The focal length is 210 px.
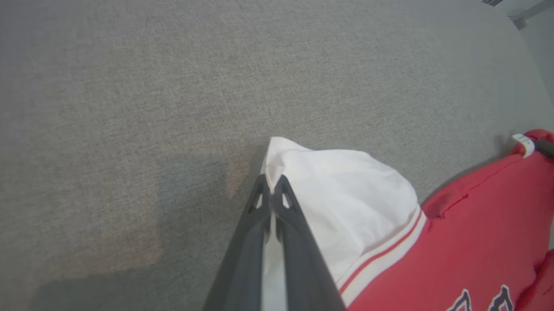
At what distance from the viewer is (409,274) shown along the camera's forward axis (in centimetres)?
13.9

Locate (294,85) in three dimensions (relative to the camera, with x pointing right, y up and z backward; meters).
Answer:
(0.014, 0.050, -0.166)

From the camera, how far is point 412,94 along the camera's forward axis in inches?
8.23

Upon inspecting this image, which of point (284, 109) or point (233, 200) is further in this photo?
point (284, 109)

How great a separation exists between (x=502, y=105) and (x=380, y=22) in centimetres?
22.6

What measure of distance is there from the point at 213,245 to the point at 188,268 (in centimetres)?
1.7

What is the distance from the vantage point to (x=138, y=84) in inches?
5.14

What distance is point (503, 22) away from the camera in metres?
0.392

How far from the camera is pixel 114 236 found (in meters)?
0.108

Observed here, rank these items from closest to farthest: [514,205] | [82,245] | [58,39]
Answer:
[82,245] → [58,39] → [514,205]

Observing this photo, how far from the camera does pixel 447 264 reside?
0.154 metres

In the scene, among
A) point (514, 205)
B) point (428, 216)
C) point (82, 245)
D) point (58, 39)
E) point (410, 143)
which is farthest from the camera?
point (514, 205)

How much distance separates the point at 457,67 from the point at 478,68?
5.8cm

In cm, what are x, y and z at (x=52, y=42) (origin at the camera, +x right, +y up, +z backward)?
(-13.7, 6.7, -12.2)

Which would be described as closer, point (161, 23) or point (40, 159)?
point (40, 159)

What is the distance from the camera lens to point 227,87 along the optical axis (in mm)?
148

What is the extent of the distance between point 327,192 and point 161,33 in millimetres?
154

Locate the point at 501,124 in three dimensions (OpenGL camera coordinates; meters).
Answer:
(0.298, 0.035, -0.269)

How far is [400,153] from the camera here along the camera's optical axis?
0.184 meters

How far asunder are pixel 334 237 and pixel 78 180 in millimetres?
142

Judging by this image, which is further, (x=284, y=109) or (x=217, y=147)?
(x=284, y=109)

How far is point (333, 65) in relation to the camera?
0.603 ft

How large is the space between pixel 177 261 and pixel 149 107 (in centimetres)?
9.1
